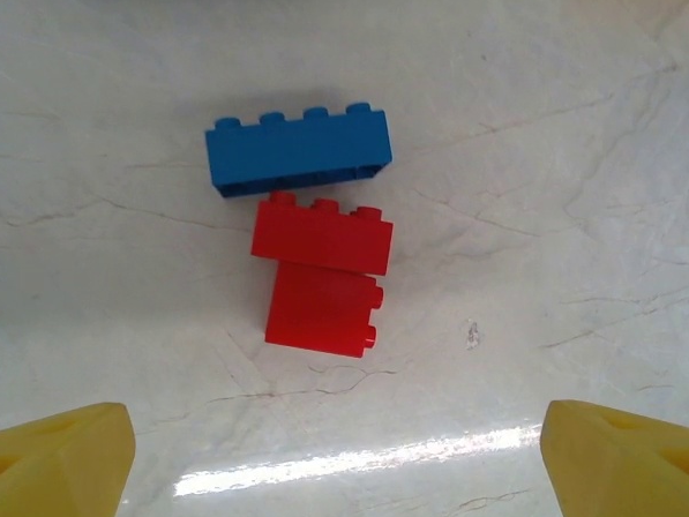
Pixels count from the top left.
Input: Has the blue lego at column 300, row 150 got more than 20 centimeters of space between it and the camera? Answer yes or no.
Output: no
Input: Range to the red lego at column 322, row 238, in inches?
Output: 6.2 inches
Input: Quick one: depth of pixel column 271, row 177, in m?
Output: 0.155 meters
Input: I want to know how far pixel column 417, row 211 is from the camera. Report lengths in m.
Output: 0.194 meters
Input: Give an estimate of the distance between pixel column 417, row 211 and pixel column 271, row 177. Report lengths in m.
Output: 0.069 meters
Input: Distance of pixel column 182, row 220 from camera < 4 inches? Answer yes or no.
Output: no
